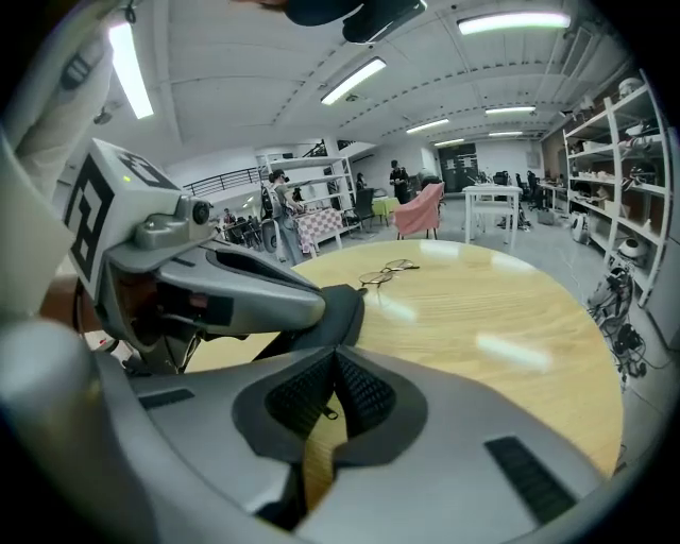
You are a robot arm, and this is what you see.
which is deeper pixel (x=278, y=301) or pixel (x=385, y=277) pixel (x=385, y=277)
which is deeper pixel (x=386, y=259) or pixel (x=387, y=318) pixel (x=386, y=259)
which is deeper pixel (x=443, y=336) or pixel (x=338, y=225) pixel (x=338, y=225)
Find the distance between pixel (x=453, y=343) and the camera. 145mm
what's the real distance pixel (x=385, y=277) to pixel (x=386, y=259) 73mm
